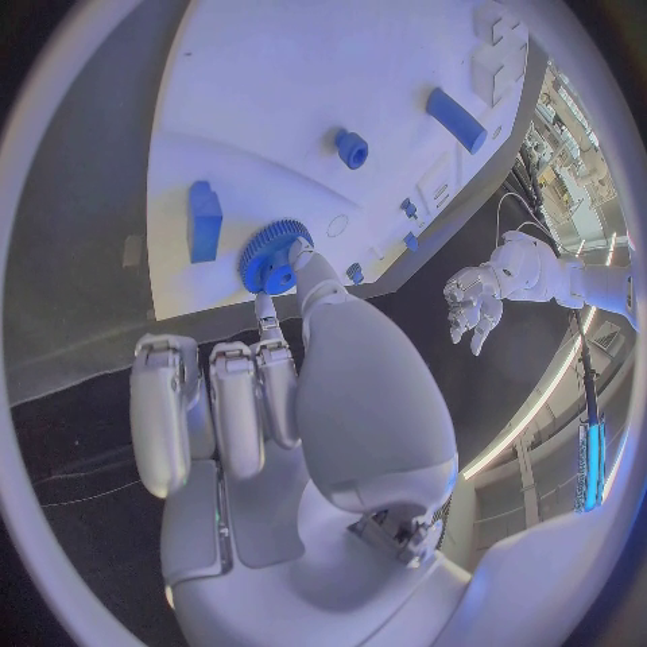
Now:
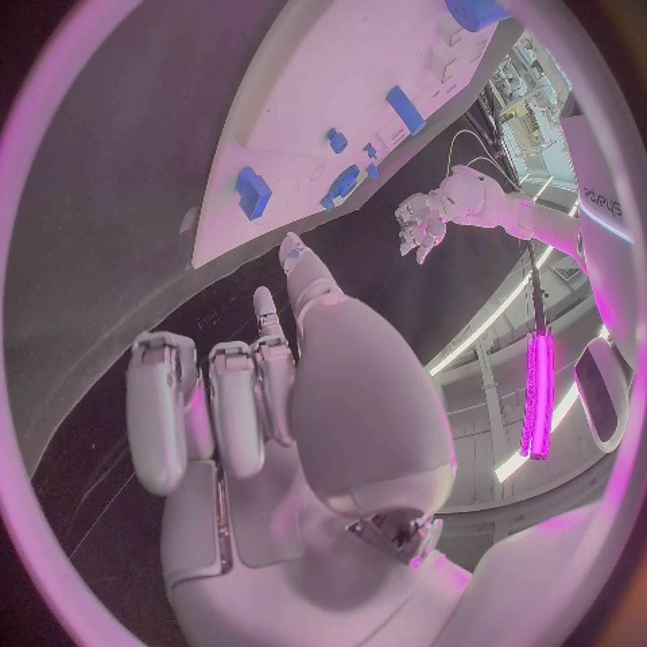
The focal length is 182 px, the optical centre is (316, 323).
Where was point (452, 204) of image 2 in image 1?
[508, 276]
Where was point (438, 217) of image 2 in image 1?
[492, 294]
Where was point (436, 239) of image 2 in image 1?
[492, 321]
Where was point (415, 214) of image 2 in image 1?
[468, 292]
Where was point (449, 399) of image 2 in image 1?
[482, 505]
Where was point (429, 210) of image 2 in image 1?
[481, 287]
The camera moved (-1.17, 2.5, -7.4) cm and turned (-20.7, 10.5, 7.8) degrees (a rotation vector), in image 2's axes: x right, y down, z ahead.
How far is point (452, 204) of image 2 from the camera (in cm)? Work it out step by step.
Same point in image 1: (508, 276)
Lens distortion: too large to triangulate
Depth by eye ≈ 29.8 cm
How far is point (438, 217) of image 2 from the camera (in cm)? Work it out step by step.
Same point in image 1: (492, 294)
Lens distortion: too large to triangulate
Depth by eye ≈ 32.9 cm
